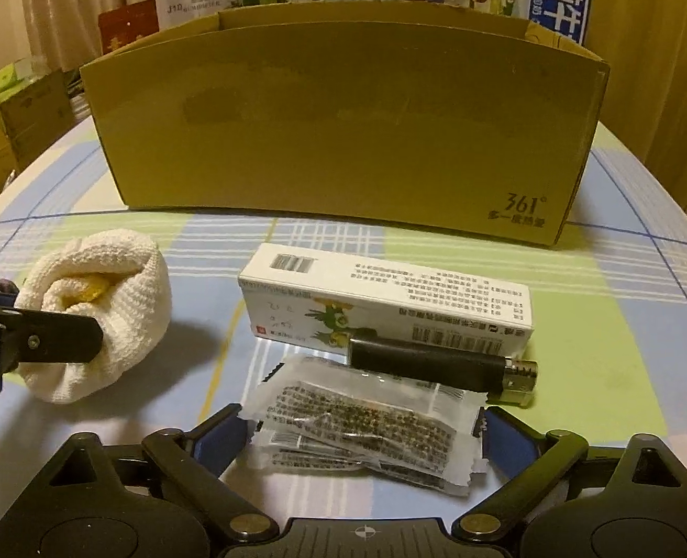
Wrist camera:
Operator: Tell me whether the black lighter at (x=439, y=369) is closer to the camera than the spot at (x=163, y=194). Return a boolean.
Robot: True
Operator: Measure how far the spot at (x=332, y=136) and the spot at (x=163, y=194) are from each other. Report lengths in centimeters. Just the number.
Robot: 14.4
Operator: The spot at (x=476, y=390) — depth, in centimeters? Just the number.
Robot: 15.0
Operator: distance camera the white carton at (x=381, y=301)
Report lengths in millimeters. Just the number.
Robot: 154
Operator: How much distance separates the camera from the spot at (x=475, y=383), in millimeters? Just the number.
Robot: 149
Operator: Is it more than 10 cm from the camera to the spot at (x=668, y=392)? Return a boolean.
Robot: True
